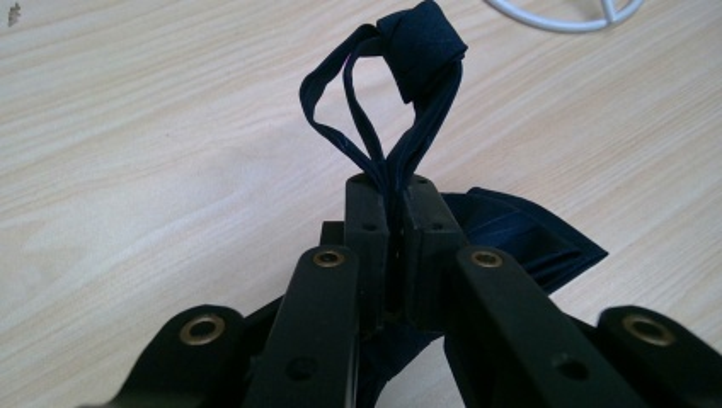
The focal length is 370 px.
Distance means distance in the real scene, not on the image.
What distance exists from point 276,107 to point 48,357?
15.0 centimetres

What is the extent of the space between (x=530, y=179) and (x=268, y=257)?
14.1 cm

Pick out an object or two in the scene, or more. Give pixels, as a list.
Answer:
- dark navy fabric strap (401, 94)

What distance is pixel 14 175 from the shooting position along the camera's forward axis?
0.571ft

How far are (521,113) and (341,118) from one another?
0.10 m

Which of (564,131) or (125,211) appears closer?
(125,211)

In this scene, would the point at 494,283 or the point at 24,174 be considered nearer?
the point at 494,283

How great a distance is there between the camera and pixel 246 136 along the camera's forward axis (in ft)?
0.62

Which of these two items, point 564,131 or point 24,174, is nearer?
point 24,174

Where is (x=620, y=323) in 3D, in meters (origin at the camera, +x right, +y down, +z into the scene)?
(0.043, 0.020, 0.061)

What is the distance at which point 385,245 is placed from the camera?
0.279 ft

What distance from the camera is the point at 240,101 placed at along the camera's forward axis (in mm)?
196

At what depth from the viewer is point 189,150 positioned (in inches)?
7.29

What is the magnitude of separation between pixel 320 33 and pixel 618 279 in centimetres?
20.8

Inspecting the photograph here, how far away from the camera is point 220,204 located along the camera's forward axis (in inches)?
7.02

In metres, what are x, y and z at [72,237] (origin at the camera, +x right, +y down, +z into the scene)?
(-0.132, 0.015, 0.168)

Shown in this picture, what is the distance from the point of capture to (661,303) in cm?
18.2

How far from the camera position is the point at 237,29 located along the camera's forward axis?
0.21m
